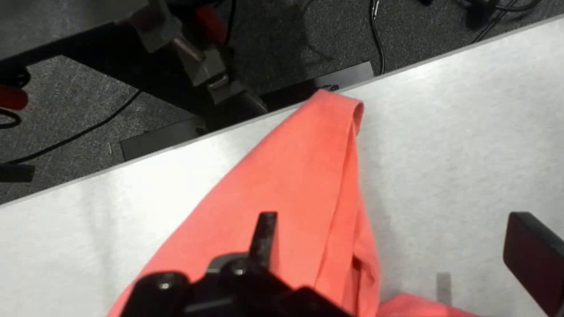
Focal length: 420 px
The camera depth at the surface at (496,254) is 227 mm.
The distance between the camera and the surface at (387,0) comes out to 1027 mm.
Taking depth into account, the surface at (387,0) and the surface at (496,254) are 924 mm apart.
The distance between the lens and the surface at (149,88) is 589 mm.
